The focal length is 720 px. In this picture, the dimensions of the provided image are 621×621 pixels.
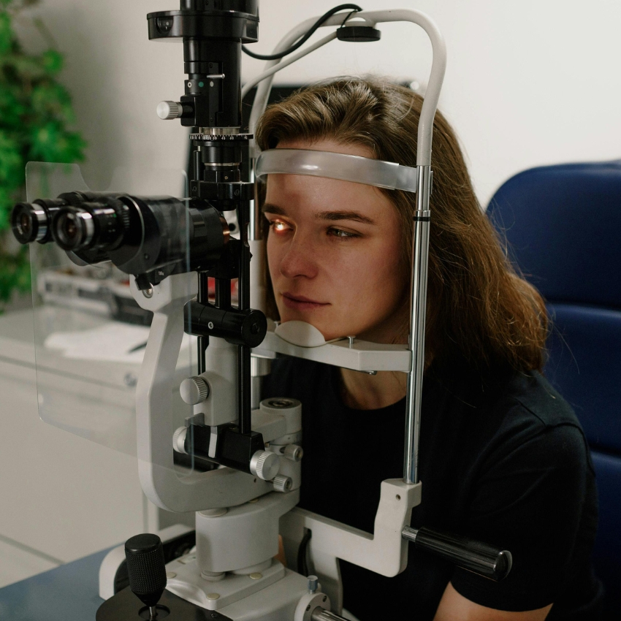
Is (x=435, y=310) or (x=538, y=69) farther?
(x=538, y=69)

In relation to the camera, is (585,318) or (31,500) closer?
(585,318)

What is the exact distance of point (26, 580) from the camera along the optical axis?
38.5 inches

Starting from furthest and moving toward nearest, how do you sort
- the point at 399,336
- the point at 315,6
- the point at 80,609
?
the point at 315,6, the point at 399,336, the point at 80,609

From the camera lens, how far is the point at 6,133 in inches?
91.4

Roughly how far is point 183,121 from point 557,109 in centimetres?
110

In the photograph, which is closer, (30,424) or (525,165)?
(525,165)

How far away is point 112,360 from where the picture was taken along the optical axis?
2.85 ft

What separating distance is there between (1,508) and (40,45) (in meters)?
1.66

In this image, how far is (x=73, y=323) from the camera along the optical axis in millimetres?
818

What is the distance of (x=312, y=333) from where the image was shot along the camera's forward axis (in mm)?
912

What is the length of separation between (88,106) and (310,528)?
2072mm

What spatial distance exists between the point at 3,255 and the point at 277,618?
1947 millimetres

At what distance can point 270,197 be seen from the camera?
99 centimetres

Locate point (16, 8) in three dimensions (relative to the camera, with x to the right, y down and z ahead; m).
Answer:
(-0.99, -1.02, 2.42)

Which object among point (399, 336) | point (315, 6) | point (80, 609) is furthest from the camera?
point (315, 6)

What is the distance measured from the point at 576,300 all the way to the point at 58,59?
6.12ft

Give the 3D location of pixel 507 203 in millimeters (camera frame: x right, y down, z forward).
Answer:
(351, -191, 1279)

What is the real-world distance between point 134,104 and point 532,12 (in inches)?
53.9

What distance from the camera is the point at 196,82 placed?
75 cm

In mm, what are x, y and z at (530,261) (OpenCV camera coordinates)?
(388, -87, 1265)

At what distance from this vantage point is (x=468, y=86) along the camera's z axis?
1704 mm

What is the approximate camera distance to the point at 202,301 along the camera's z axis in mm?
830
